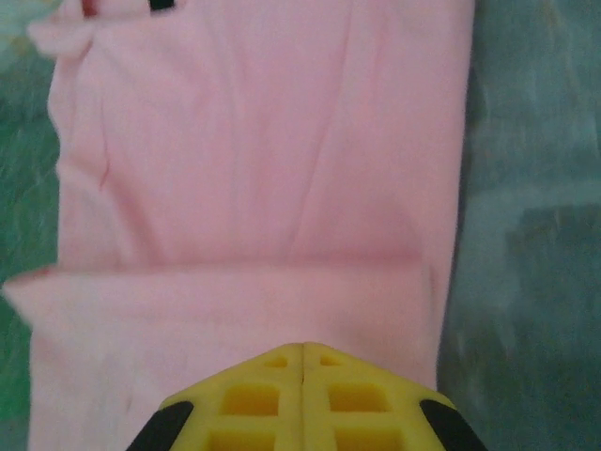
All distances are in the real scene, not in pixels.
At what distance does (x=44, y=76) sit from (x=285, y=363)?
29.5cm

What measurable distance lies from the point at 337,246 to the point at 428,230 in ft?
0.101

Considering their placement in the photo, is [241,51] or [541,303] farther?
[241,51]

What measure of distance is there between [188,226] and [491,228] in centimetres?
12.3

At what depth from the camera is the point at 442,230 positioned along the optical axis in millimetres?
105

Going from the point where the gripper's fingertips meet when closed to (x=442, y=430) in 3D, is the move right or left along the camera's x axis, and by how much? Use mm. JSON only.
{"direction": "right", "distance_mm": 21}

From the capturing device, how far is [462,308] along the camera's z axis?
0.334 feet

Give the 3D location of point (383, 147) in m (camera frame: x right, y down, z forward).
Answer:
(0.025, -0.024, 0.116)

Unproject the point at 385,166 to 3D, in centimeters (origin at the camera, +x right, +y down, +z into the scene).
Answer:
(2.6, -1.8, 11.6)

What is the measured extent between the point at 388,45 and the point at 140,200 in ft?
0.447

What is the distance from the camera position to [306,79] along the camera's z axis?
136 mm

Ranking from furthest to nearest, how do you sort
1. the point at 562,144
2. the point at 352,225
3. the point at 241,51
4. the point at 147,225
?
the point at 147,225 > the point at 241,51 > the point at 352,225 > the point at 562,144

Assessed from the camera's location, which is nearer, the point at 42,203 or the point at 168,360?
the point at 168,360

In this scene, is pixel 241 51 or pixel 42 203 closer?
pixel 241 51

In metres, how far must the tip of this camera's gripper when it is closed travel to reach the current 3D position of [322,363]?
0.015

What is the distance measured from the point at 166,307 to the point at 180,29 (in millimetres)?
128

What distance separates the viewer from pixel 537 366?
0.092 metres

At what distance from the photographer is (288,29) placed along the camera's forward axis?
13.8 centimetres

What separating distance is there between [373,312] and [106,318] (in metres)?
0.141

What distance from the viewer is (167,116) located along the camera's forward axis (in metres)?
0.171

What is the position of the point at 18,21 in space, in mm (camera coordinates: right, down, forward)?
(-224, -158, 286)

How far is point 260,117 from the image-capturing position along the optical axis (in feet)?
0.473

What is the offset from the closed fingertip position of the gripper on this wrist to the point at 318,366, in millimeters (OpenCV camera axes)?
(3, -5, -17)

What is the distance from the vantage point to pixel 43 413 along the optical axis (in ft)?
0.667

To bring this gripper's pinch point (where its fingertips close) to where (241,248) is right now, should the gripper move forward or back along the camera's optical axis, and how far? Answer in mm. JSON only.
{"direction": "forward", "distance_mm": 55}

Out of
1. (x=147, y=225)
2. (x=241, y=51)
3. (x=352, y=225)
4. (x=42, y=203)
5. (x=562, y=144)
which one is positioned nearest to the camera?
(x=562, y=144)

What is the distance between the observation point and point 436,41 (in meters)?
0.108
